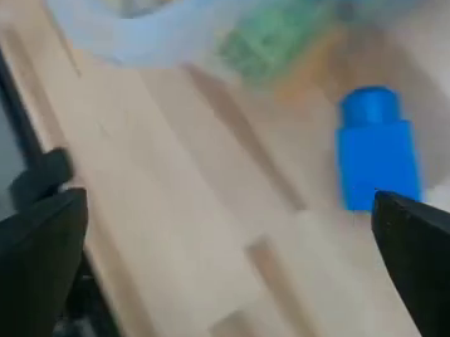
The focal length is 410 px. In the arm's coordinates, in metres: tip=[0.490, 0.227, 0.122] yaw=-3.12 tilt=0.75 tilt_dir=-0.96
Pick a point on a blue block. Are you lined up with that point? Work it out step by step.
Blue block: pixel (373, 136)
Spot straight below the gripper: (322, 222)
Gap right in the image ≈ 0.032 m
Gap up in the image ≈ 0.037 m
Image right, in the arm's axes = (cos(yaw), sin(yaw)) = (cos(-3.12), sin(-3.12)) = (-1.000, -0.022)
Image up, in the arm's axes = (-sin(yaw), cos(yaw)) = (0.022, -1.000)
Move = gap right · image right + gap up · image up = 0.032 · (-1.000, -0.022) + 0.037 · (0.022, -1.000) = (-0.031, -0.038) m
New position = tip + move = (0.490, 0.227) + (-0.031, -0.038) = (0.459, 0.189) m
Distance to move = √((-0.031)² + (-0.038)²) = 0.049 m
Lined up (within 0.02 m)? 0.049 ≥ 0.02, so no
